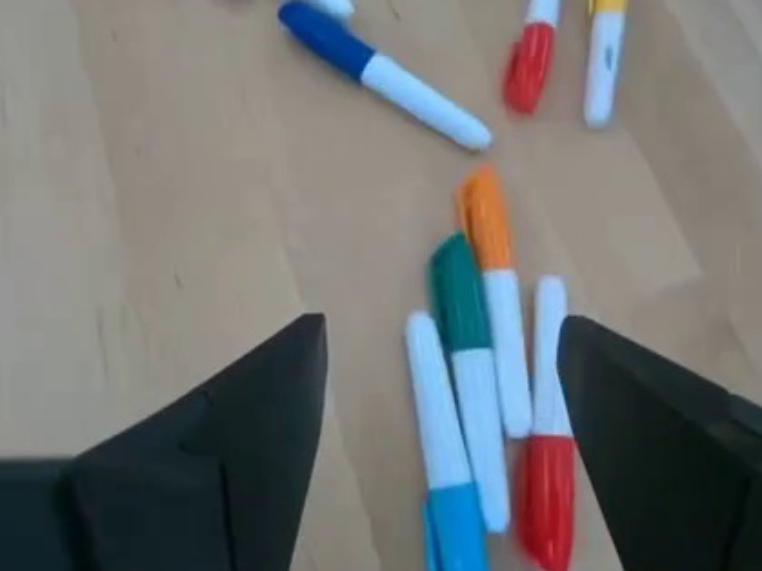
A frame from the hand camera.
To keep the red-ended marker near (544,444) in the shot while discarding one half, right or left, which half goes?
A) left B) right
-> A)
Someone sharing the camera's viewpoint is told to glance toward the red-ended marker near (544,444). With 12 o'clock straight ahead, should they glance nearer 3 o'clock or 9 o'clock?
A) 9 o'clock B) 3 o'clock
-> B)
